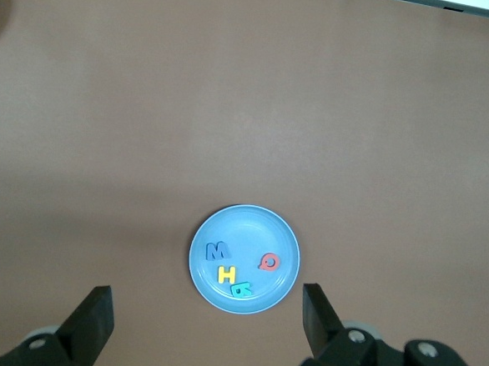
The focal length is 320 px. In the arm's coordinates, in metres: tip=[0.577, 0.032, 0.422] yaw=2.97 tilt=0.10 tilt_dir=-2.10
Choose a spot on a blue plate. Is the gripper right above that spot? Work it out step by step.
Blue plate: pixel (245, 253)
Spot straight below the gripper: (213, 198)
Offset right in the picture ≈ 0.056 m
Offset up in the picture ≈ -0.101 m
Picture right, in the arm's axes = (cos(yaw), sin(yaw)) = (cos(2.97), sin(2.97)) = (-0.985, 0.171)
Picture up, in the arm's axes = (-sin(yaw), cos(yaw)) = (-0.171, -0.985)
Move = offset right × picture right + offset up × picture up = 0.056 × (-0.985, 0.171) + (-0.101) × (-0.171, -0.985) = (-0.038, 0.109) m
Goal = tip + move = (0.577, 0.032) + (-0.038, 0.109) = (0.539, 0.141) m
Length of the move = √((-0.038)² + 0.109²) = 0.115 m
Lined up (within 0.02 m)? 0.115 ≥ 0.02, so no
